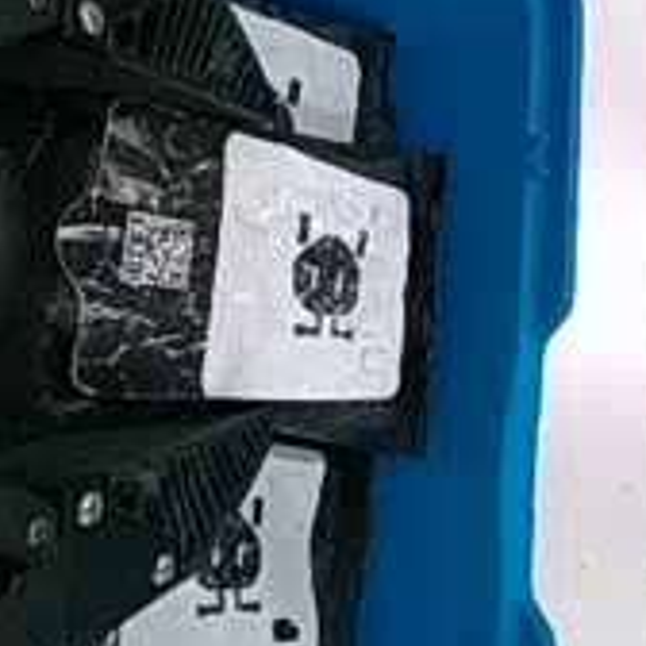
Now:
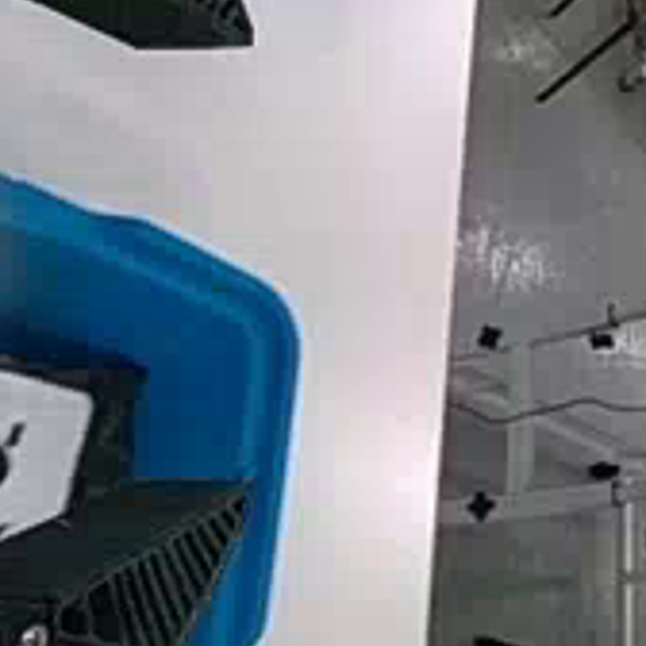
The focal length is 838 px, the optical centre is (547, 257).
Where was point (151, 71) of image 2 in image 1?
out of view
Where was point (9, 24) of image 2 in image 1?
out of view
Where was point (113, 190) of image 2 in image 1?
out of view
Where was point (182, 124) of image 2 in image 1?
out of view
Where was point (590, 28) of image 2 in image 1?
out of view
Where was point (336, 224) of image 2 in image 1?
out of view
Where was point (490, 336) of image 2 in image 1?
out of view
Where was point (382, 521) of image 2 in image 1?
[624, 242]
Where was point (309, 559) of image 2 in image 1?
hidden
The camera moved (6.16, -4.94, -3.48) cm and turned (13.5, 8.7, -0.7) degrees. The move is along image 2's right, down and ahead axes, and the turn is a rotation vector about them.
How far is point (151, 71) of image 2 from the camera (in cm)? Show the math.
Same point in image 1: out of view, so can't triangulate
Estimated depth ≈ 37.2 cm
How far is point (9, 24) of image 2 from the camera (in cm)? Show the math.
Same point in image 1: out of view, so can't triangulate
Estimated depth ≈ 32.1 cm
